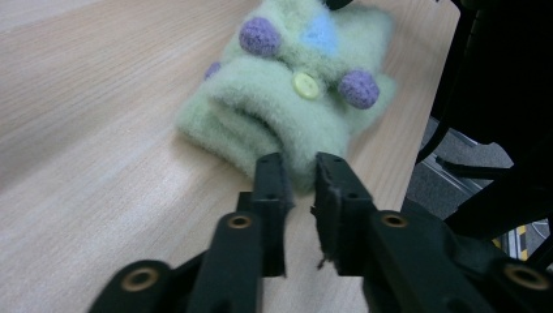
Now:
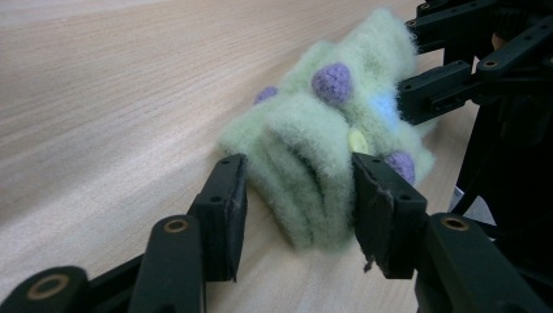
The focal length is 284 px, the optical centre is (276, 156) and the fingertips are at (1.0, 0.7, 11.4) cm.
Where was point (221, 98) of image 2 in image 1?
[170, 78]
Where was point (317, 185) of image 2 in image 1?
[275, 136]
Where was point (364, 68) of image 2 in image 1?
[283, 13]
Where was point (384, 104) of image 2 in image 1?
[314, 34]
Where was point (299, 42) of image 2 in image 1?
[245, 13]
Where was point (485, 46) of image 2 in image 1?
out of view
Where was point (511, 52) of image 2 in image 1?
out of view
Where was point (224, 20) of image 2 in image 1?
[166, 6]
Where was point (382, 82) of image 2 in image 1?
[305, 13]
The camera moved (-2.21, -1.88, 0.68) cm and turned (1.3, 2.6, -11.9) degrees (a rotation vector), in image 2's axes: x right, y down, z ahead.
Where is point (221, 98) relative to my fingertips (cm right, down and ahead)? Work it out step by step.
In image 1: (170, 78)
Lens distortion: small
Without the rotation = (170, 78) rotated by (-1.3, -2.6, 11.9) degrees = (174, 62)
Disparity in x = 174 - 221 = -47 px
Pixels from centre = 174 - 276 = -102 px
Depth = (focal length · move right - pixels from centre · move ahead) / disparity = (284 · (-2.21) - (-102) · 0.68) / (-47) = (-627.64 - (-69.36)) / (-47) = -558.28 / (-47) = 11.9 cm
Right of the camera = (x - centre x) · depth / focal length = (221 - 276) · 11.9 / 284 = -2.3 cm
Down from the camera = (y - centre y) · depth / focal length = (98 - 156) · 11.9 / 284 = -2.4 cm
Offset = (right, down, depth) - fingertips = (-2.3, -2.4, 11.9) - (1.0, 0.7, 11.4) = (-3.3, -3.1, 0.5) cm
Between the fingers? no
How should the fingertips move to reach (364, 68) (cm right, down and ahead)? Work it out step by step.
In image 1: (283, 13)
Lens distortion: small
Without the rotation = (283, 13) rotated by (-1.3, -2.6, 11.9) degrees = (298, 24)
Disparity in x = 298 - 364 = -66 px
Pixels from centre = 298 - 276 = 22 px
Depth = (focal length · move right - pixels from centre · move ahead) / disparity = (284 · (-2.21) - 22 · 0.68) / (-66) = (-627.64 - 14.96) / (-66) = -642.6 / (-66) = 9.7 cm
Right of the camera = (x - centre x) · depth / focal length = (364 - 276) · 9.7 / 284 = 3.0 cm
Down from the camera = (y - centre y) · depth / focal length = (68 - 156) · 9.7 / 284 = -3.0 cm
Offset = (right, down, depth) - fingertips = (3.0, -3.0, 9.7) - (1.0, 0.7, 11.4) = (2.0, -3.7, -1.7) cm
Between the fingers? no
